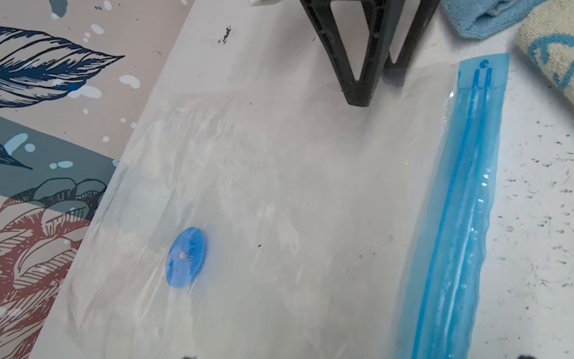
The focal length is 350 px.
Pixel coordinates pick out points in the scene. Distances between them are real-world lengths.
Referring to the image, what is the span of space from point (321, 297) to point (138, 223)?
285 mm

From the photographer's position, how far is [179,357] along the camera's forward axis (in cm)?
32.7

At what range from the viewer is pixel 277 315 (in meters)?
0.272

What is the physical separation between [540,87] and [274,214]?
222 millimetres

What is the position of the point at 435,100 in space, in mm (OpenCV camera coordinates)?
(111, -55, 245)

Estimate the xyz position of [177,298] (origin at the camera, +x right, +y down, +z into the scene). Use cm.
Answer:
(-9.7, 10.4, 35.8)

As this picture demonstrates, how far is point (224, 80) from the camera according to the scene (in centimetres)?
45.9

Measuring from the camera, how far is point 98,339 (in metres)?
0.419

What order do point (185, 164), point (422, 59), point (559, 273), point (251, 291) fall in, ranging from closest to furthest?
point (559, 273) < point (422, 59) < point (251, 291) < point (185, 164)

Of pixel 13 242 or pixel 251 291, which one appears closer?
pixel 251 291

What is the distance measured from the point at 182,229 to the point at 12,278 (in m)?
0.274

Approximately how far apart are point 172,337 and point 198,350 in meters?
0.038

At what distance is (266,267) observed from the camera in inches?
11.72

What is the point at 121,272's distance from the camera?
0.442 m

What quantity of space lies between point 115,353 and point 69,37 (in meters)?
0.401

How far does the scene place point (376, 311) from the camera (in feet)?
0.722

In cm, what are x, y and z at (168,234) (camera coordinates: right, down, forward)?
(-12.0, 5.5, 40.8)

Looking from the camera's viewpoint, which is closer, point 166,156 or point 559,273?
point 559,273

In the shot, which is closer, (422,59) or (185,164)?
(422,59)

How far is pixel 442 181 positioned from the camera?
0.217 m

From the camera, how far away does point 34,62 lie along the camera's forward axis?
528 millimetres

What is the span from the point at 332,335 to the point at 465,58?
21.0 centimetres

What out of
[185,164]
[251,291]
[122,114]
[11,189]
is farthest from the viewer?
[122,114]
